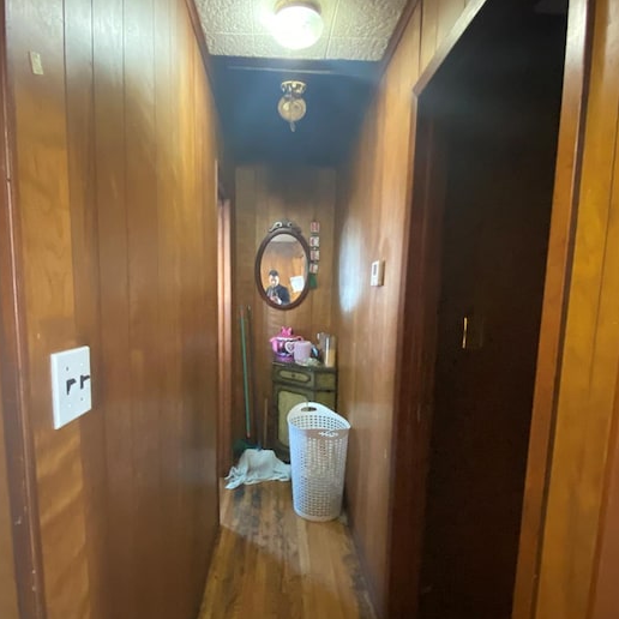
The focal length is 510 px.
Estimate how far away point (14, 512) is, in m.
0.722
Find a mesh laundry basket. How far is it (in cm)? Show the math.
Position in the image: (317, 460)
Opposite edges: (316, 402), (319, 522)
Span in pixels = √((319 - 316)² + (522 - 402)²) = 120 px
Physical span ≈ 53.4 cm
Depth = focal length × physical span / span in pixels = 510 × 53.4 / 120 = 226.9 cm
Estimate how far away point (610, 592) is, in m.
0.756
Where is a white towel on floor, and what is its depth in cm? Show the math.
Position in the image: (257, 468)
Opposite edges: (226, 478), (286, 463)
Span in pixels = √((286 - 226)² + (478 - 463)²) = 62 px
Physical span ≈ 33.7 cm
Depth = focal length × physical span / span in pixels = 510 × 33.7 / 62 = 277.2 cm
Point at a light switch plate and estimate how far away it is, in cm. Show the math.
Position in the image: (71, 385)
Opposite edges: (67, 422), (73, 349)
Span in pixels = √((73 - 67)² + (422 - 349)²) = 73 px
Physical span ≈ 11.6 cm
Depth = focal length × physical span / span in pixels = 510 × 11.6 / 73 = 81.0 cm
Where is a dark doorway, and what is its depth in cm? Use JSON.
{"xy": [482, 296], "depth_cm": 155.9}
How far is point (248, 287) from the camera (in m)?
2.998
